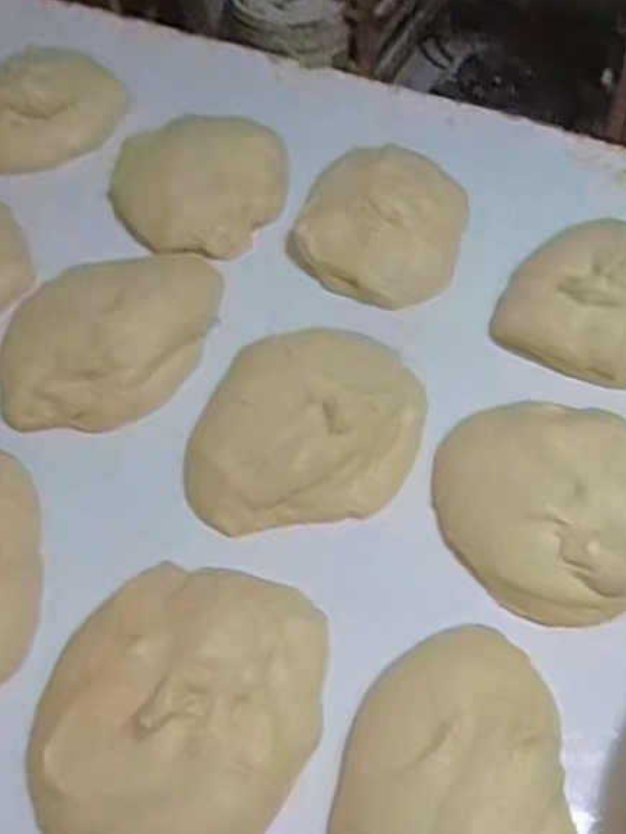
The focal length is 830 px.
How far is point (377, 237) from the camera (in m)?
0.916
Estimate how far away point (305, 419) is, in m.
0.764
